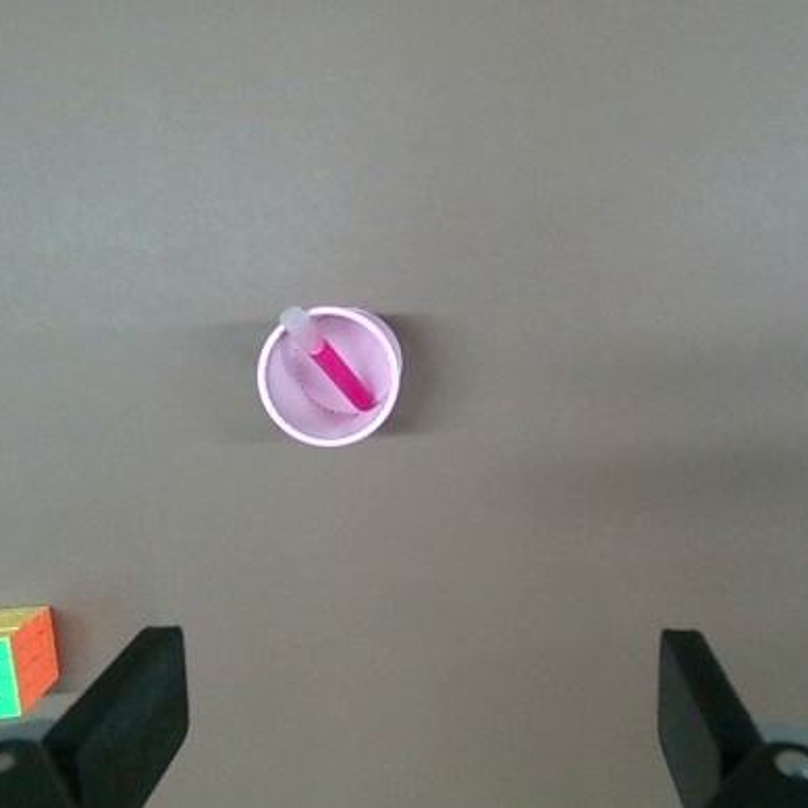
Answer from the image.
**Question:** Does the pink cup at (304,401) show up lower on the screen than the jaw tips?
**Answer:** No.

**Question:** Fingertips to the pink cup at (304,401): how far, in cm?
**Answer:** 44.0 centimetres in a straight line.

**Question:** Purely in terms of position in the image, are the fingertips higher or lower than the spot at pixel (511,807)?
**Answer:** In the image, the fingertips appear higher than the spot at pixel (511,807).

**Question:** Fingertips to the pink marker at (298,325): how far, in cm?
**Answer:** 35.9 centimetres in a straight line.

